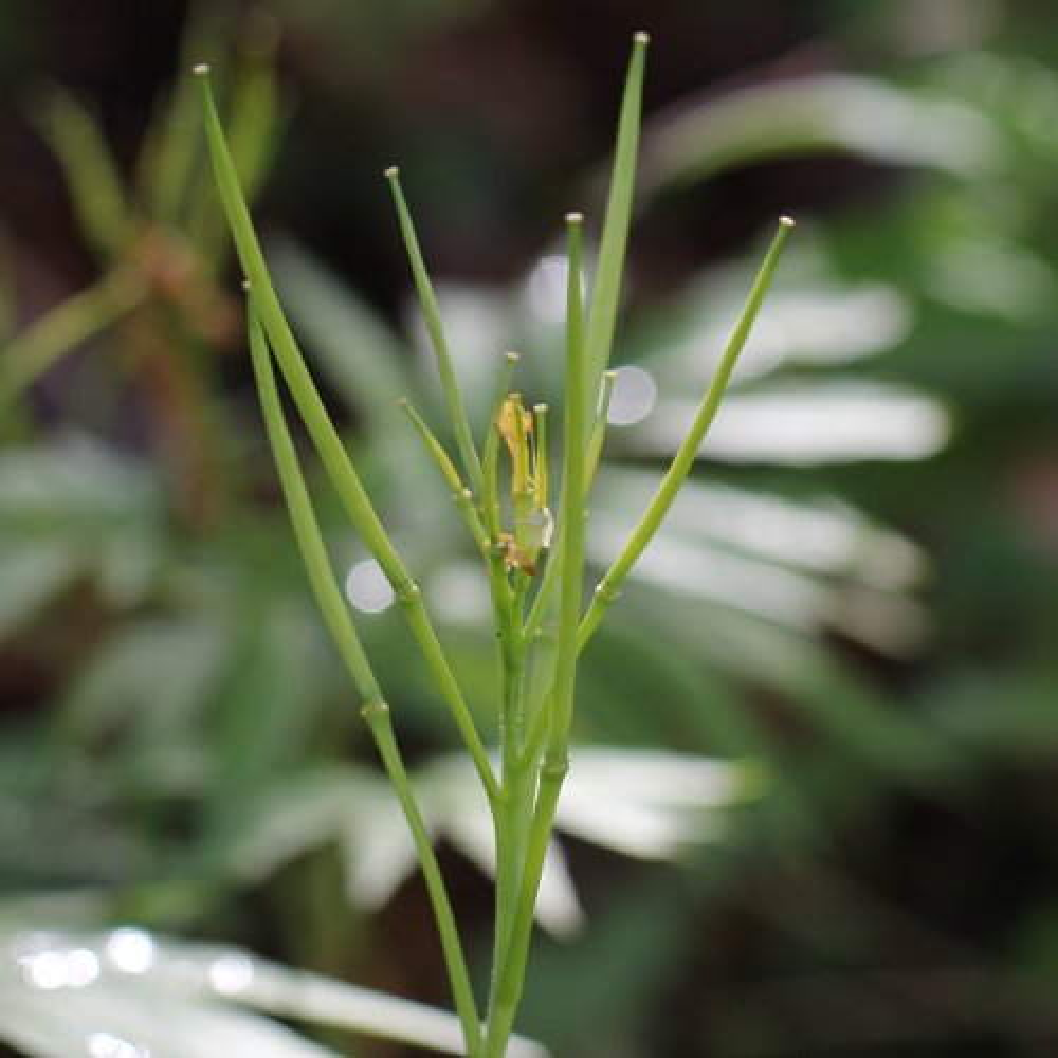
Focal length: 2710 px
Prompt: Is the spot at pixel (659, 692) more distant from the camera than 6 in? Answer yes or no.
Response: yes

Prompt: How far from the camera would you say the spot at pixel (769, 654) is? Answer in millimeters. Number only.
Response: 330

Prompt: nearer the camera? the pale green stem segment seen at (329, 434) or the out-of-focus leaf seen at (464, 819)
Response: pale green stem segment

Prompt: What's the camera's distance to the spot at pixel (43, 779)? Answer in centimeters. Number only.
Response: 31.7

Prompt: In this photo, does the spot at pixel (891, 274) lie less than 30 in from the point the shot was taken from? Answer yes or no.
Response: yes

